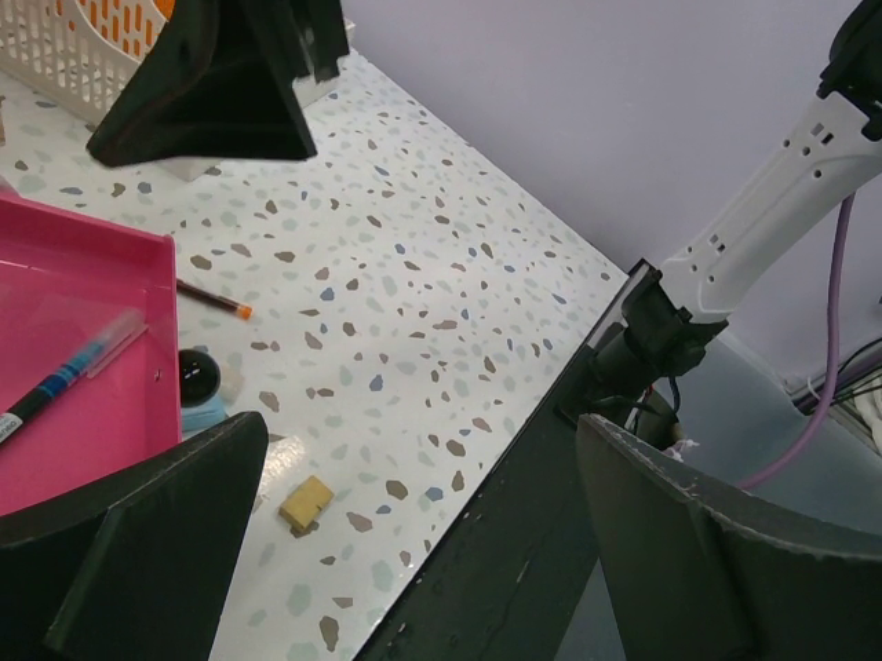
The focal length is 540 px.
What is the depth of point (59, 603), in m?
0.068
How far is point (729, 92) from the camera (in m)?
0.668
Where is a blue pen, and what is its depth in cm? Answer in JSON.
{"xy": [124, 331], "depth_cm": 27.9}
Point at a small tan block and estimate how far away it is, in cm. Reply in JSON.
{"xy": [310, 499], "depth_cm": 37.1}
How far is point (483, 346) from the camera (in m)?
0.561
